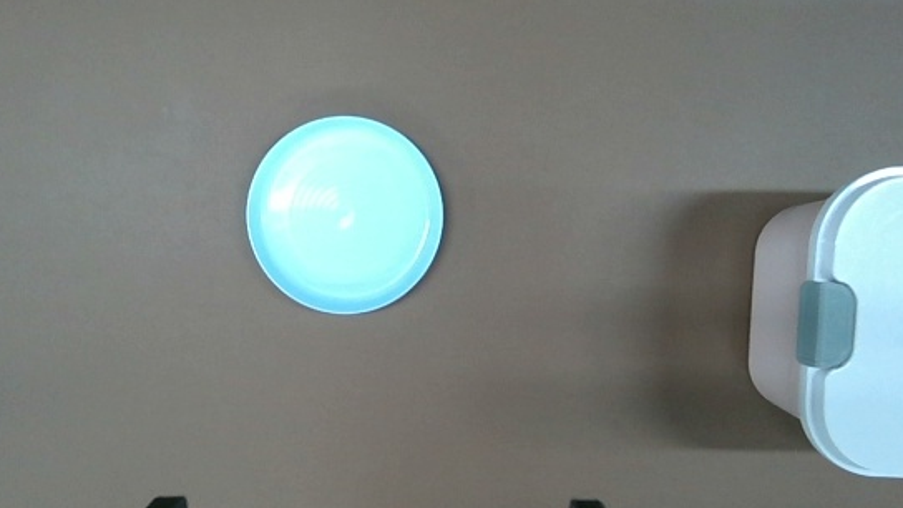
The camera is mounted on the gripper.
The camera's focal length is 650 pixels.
Can you tell whether the light blue plate is broader than 7.6cm? Return JSON.
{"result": true}
When you look at this photo, can you tell me which of the two, the light blue plate or the white lidded box, is positioned farther away from the camera that took it? Return JSON.
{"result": "light blue plate"}
